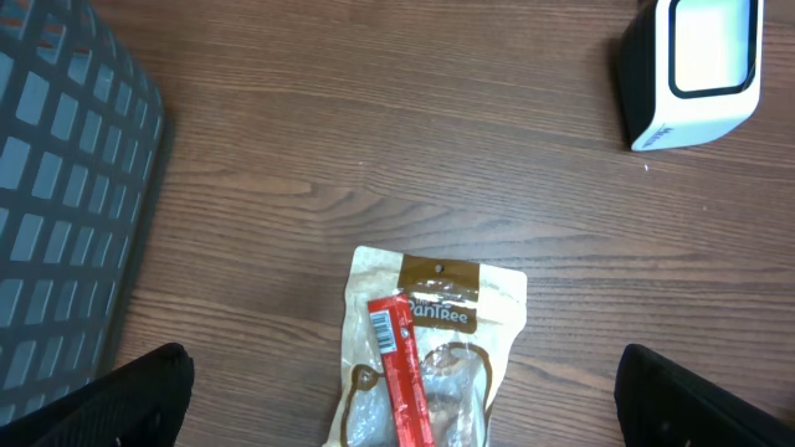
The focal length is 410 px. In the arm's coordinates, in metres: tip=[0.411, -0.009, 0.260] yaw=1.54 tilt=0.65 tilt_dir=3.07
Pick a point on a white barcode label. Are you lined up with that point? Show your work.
White barcode label: pixel (379, 317)
Going straight down, the gripper lands at: (388, 323)
Error right in the image ≈ -0.007 m
Error up in the image ≈ 0.005 m
Image right, in the arm's axes = (cos(yaw), sin(yaw)) = (cos(1.54), sin(1.54)) = (0.031, 1.000)
Image up, in the arm's axes = (-sin(yaw), cos(yaw)) = (-1.000, 0.031)
Move = error right × image right + error up × image up = -0.007 × (0.031, 1.000) + 0.005 × (-1.000, 0.031) = (-0.005, -0.007) m
New position = tip + move = (0.411, -0.009) + (-0.005, -0.007) = (0.406, -0.016) m
Length of the move = √((-0.005)² + (-0.007)²) = 0.009 m
Lined up (within 0.02 m)? 0.009 < 0.02, so yes
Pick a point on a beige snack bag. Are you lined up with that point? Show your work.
Beige snack bag: pixel (467, 296)
Going straight down, the gripper lands at: (388, 323)
Error right in the image ≈ 0.068 m
Error up in the image ≈ 0.023 m
Image right, in the arm's axes = (cos(yaw), sin(yaw)) = (cos(1.54), sin(1.54)) = (0.031, 1.000)
Image up, in the arm's axes = (-sin(yaw), cos(yaw)) = (-1.000, 0.031)
Move = error right × image right + error up × image up = 0.068 × (0.031, 1.000) + 0.023 × (-1.000, 0.031) = (-0.021, 0.069) m
New position = tip + move = (0.411, -0.009) + (-0.021, 0.069) = (0.390, 0.060) m
Length of the move = √((-0.021)² + 0.069²) = 0.072 m
Lined up (within 0.02 m)? 0.072 ≥ 0.02, so no
